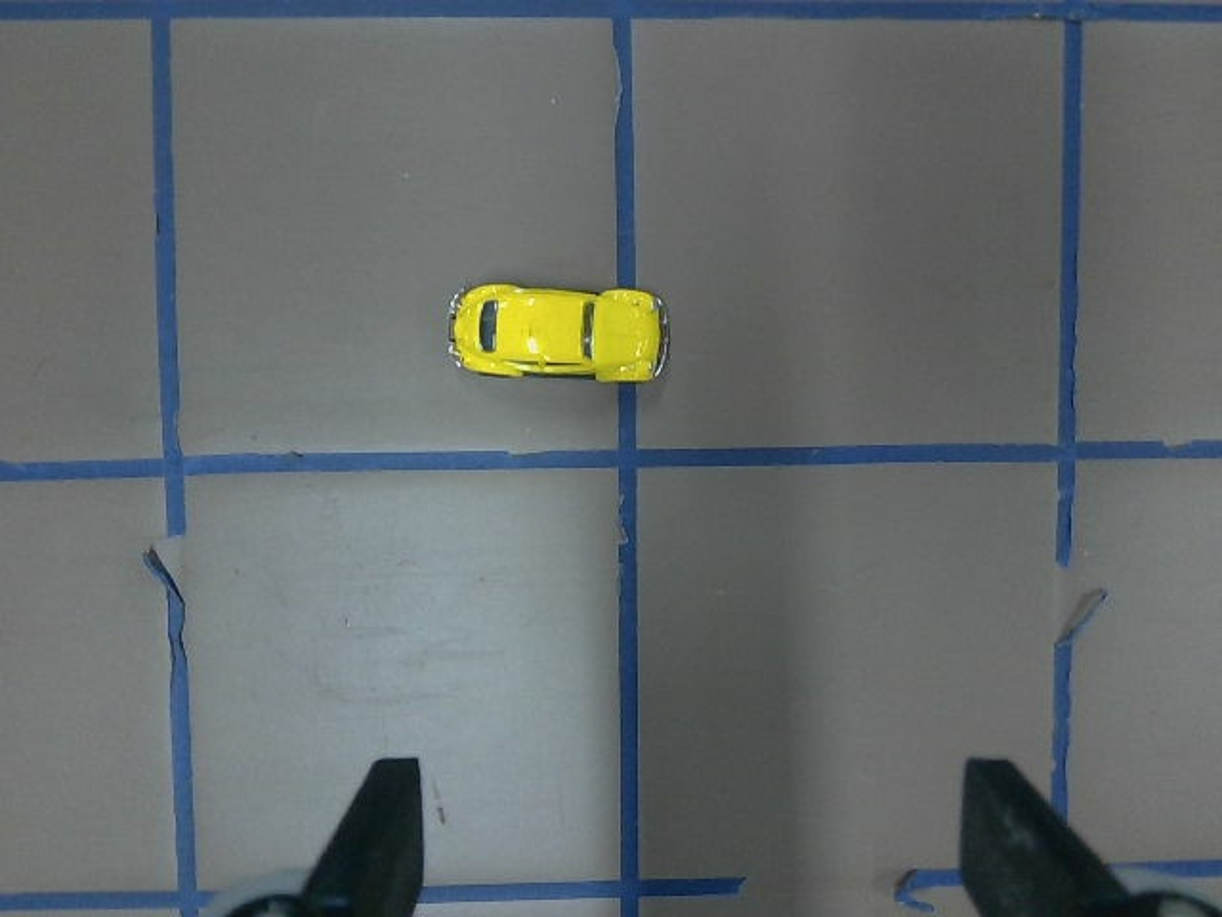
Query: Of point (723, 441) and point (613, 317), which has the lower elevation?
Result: point (723, 441)
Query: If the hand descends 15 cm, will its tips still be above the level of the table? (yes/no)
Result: yes
